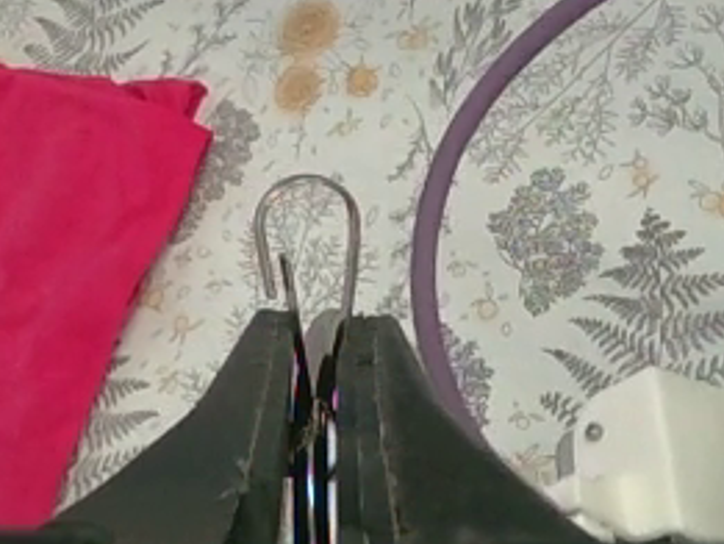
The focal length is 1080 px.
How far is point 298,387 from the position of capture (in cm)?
12.0

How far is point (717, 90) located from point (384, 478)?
47.5 centimetres

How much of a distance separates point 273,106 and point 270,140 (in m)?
0.02

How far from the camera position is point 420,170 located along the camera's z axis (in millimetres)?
562

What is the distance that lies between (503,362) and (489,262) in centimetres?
5.1

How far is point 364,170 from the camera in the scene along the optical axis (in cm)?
57.4

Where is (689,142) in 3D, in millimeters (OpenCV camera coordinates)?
(156, -62, 515)

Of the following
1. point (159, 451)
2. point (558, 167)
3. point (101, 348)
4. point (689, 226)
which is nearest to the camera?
point (159, 451)

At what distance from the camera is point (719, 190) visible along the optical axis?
0.50 meters

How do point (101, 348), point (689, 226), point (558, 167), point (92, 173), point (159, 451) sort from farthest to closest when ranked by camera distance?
point (92, 173) > point (101, 348) > point (558, 167) > point (689, 226) > point (159, 451)

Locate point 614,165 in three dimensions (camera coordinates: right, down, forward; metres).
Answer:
(0.122, -0.052, 0.524)

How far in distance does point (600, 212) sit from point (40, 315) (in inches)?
11.94

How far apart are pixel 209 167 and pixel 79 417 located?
155 millimetres

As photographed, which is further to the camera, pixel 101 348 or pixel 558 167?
pixel 101 348

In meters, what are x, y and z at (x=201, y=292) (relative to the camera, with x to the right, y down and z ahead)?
(-0.087, 0.011, 0.583)

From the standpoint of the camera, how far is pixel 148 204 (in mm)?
598

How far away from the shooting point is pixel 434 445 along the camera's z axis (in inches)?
3.77

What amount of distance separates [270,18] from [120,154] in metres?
0.12

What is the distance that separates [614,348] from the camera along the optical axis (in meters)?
0.49

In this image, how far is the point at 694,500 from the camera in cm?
30.6

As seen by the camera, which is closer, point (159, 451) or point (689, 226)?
point (159, 451)

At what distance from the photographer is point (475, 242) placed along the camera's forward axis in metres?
0.54

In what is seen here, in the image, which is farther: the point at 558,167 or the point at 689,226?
the point at 558,167
